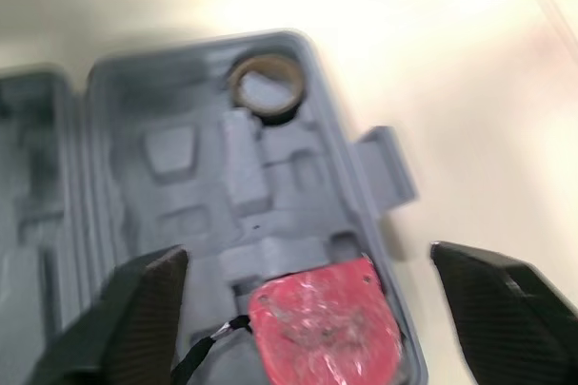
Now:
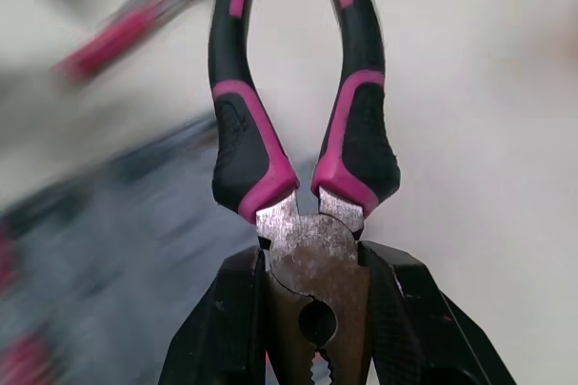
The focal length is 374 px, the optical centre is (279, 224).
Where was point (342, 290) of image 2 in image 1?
moved
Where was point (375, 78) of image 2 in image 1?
moved
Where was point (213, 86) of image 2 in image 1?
moved
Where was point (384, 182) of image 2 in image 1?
moved
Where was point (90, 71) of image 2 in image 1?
out of view
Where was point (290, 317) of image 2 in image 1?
moved
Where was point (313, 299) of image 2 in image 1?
moved
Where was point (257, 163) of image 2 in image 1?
moved
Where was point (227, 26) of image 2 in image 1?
moved
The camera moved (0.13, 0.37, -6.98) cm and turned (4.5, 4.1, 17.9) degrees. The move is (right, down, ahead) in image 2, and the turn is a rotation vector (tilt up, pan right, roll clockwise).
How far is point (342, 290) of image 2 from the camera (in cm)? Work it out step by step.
In image 1: it moved, so can't triangulate
Depth ≈ 8.3 cm
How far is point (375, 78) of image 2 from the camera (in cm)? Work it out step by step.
In image 1: it moved, so can't triangulate
Depth ≈ 9.6 cm
